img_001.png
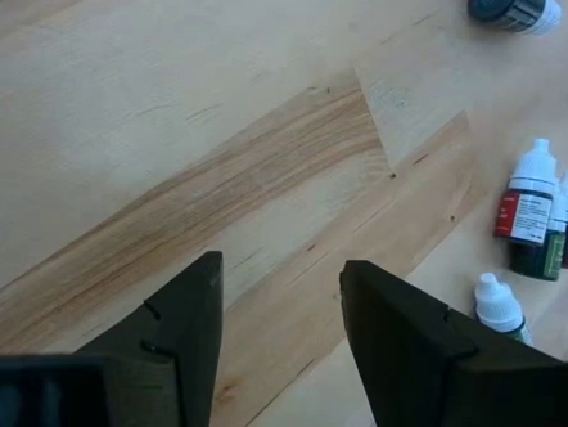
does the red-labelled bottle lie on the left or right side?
Right.
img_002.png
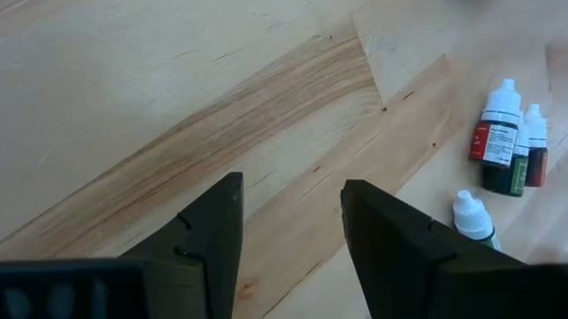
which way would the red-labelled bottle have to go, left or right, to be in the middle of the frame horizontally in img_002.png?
Left.
